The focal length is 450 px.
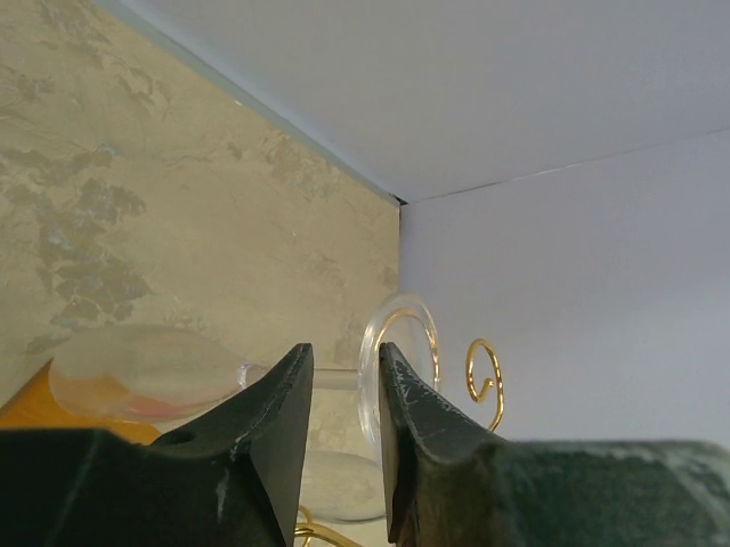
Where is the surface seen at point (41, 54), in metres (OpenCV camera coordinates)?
(-0.289, -0.196, 0.386)

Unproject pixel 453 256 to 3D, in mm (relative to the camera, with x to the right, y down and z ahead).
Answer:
(158, -39, 853)

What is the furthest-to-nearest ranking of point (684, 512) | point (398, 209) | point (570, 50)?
point (398, 209) → point (570, 50) → point (684, 512)

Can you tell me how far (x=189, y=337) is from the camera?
472 millimetres

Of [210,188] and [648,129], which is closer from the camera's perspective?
[210,188]

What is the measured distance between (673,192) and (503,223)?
263 mm

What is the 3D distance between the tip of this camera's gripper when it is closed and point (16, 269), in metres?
0.346

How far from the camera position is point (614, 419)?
0.652m

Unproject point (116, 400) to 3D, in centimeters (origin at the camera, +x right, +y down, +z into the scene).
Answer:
(-22.7, 11.0, 39.3)

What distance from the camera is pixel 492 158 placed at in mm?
756

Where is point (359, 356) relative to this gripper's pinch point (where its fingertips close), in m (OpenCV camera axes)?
(-0.010, 0.103, 0.576)

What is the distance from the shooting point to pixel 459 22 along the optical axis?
1.582 feet

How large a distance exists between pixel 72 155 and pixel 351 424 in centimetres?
50.5

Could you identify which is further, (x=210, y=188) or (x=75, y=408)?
(x=210, y=188)

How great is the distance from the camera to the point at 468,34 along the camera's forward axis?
0.499 meters

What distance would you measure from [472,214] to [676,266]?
0.342 meters

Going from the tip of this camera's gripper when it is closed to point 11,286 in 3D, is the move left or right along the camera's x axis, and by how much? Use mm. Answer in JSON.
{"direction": "left", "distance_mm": 277}

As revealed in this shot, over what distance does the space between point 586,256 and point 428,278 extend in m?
0.287

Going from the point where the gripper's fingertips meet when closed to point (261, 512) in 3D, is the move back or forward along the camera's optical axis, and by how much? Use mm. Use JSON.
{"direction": "back", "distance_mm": 75}

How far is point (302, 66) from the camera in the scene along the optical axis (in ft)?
1.826

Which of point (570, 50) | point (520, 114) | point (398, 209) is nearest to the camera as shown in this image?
point (570, 50)

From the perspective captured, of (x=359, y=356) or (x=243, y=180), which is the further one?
(x=359, y=356)

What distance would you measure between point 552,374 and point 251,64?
63.4 cm

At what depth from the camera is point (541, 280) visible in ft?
2.470

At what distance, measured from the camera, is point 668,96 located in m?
0.581

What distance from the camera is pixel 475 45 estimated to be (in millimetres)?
512

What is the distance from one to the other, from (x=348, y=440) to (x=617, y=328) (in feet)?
1.463
